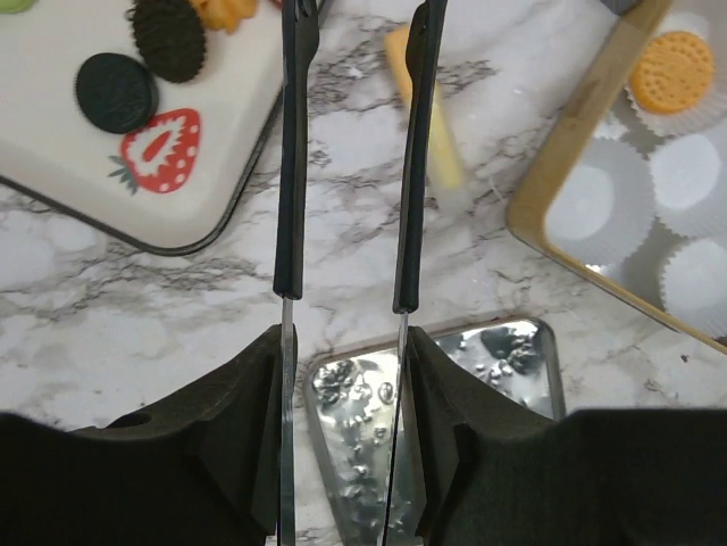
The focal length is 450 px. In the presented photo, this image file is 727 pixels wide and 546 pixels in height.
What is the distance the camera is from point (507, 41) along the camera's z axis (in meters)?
0.28

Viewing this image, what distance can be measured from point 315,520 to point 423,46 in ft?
1.15

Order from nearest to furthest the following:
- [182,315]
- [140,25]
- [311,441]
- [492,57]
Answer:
1. [140,25]
2. [492,57]
3. [182,315]
4. [311,441]

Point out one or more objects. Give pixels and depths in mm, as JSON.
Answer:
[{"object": "orange cookie", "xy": [670, 71], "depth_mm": 273}]

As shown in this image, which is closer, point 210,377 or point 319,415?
point 210,377

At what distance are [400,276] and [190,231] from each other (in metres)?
0.21

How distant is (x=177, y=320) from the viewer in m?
0.31

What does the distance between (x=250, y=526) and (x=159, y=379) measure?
25.8 centimetres

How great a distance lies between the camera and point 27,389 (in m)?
0.32

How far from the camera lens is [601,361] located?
334 millimetres

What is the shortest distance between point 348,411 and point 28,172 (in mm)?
265

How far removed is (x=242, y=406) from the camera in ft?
0.29

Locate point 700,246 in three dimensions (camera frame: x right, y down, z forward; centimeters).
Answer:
(23.5, -2.3, 31.0)

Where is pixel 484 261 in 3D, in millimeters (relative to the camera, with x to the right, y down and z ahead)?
(82, -12, 313)

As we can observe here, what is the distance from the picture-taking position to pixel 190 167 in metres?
0.29

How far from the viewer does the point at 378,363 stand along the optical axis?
32.4cm

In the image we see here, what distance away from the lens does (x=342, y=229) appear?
0.30m

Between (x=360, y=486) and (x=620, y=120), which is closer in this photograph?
(x=620, y=120)
